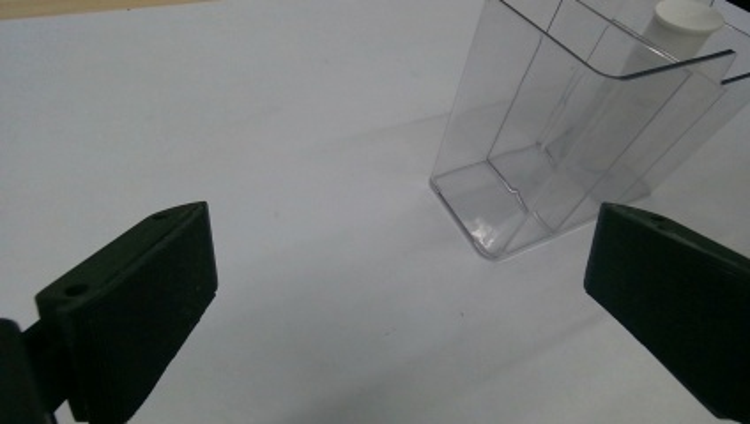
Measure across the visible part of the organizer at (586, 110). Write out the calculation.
Physical size ≈ 12.8 cm
Opposite edges: (446, 129), (717, 129)
Apparent size = 717 − 446 = 271 px
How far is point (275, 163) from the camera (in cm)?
21.2
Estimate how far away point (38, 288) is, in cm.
15.6
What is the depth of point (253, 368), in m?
0.148
